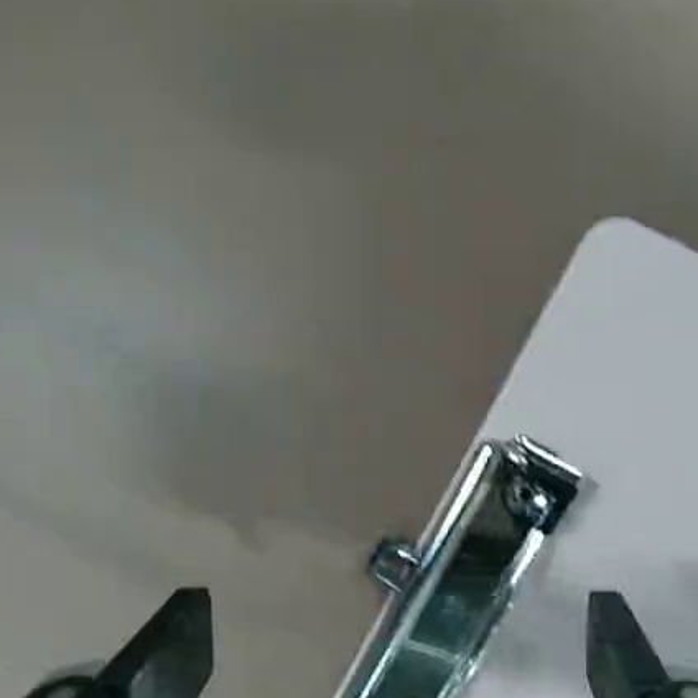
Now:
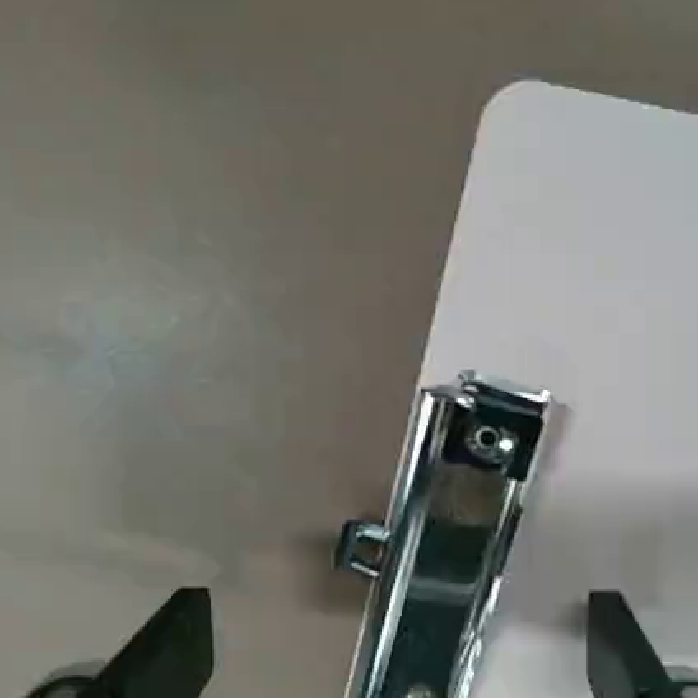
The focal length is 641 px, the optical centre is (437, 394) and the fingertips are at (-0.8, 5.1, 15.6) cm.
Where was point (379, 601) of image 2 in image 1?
[393, 615]
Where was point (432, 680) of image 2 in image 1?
[421, 695]
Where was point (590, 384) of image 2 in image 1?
[621, 471]
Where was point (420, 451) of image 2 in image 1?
[469, 491]
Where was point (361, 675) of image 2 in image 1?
[360, 679]
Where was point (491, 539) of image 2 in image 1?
[507, 579]
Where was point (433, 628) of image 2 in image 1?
[435, 648]
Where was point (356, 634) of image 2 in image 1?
[360, 641]
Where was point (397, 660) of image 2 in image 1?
[395, 672]
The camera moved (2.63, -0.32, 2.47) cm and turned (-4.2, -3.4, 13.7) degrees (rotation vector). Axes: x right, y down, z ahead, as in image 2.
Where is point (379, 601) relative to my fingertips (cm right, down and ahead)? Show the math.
In image 1: (393, 615)
Lens distortion: small
With the camera's turn undone = (393, 615) rotated by (4.2, 3.4, -13.7) degrees = (478, 564)
Disparity in x = 478 − 379 = 99 px
Pixels from centre = 478 − 437 = 41 px
Depth = (focal length × move right − pixels from centre × move ahead) ÷ disparity = (641 × 2.63 − 41 × 2.47) ÷ 99 = (1685.83 − 101.27) ÷ 99 = 1584.56 ÷ 99 = 16.0 cm
Right of the camera = (x − centre x) × depth ÷ focal length = (379 − 437) × 16.0 ÷ 641 = -1.4 cm
Down from the camera = (y − centre y) × depth ÷ focal length = (601 − 394) × 16.0 ÷ 641 = 5.2 cm
From the fingertips = (right, down, depth) − fingertips = (-1.4, 5.2, 16.0) − (-0.8, 5.1, 15.6) = (-0.6, 0.1, 0.4) cm
If I closed now, would that point be between the fingertips? yes
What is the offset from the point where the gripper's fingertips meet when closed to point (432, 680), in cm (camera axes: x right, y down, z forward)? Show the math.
In image 1: (421, 695)
Lens distortion: small
With the camera's turn undone = (421, 695) rotated by (4.2, 3.4, -13.7) degrees = (523, 632)
Disparity in x = 523 − 432 = 91 px
Pixels from centre = 523 − 437 = 86 px
Depth = (focal length × move right − pixels from centre × move ahead) ÷ disparity = (641 × 2.63 − 86 × 2.47) ÷ 91 = (1685.83 − 212.42) ÷ 91 = 1473.41 ÷ 91 = 16.2 cm
Right of the camera = (x − centre x) × depth ÷ focal length = (432 − 437) × 16.2 ÷ 641 = -0.1 cm
Down from the camera = (y − centre y) × depth ÷ focal length = (680 − 394) × 16.2 ÷ 641 = 7.2 cm
From the fingertips = (right, down, depth) − fingertips = (-0.1, 7.2, 16.2) − (-0.8, 5.1, 15.6) = (0.7, 2.1, 0.6) cm
If I closed now, would that point be between the fingertips? no
